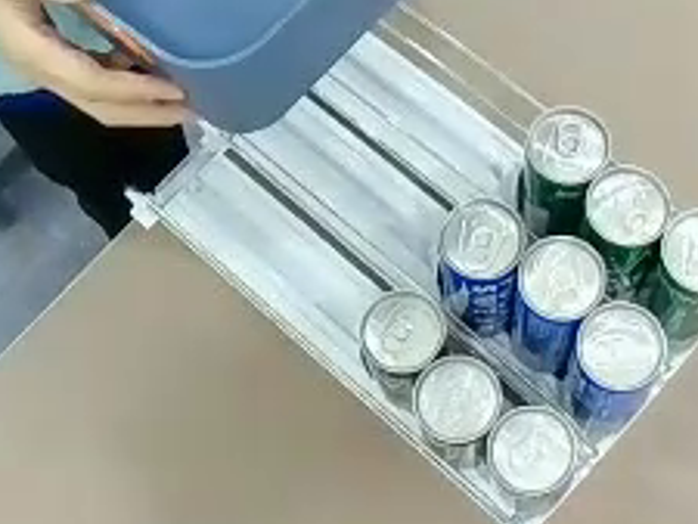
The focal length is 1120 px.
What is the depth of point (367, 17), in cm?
58.6
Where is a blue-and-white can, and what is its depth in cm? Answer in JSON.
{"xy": [618, 345], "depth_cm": 59.7}
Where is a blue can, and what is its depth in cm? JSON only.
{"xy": [482, 237], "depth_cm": 63.8}
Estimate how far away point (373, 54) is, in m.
0.84
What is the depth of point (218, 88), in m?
0.54
